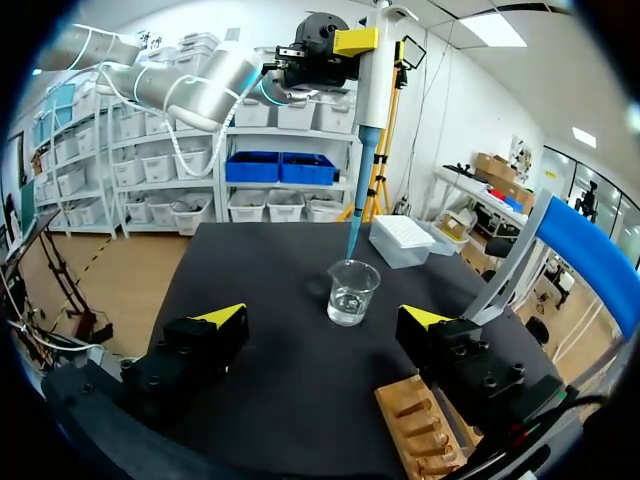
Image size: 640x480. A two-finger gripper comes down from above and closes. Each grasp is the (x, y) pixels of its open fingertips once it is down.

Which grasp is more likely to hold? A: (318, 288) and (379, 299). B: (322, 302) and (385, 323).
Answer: A

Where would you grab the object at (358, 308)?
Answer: [[320, 281], [380, 298]]

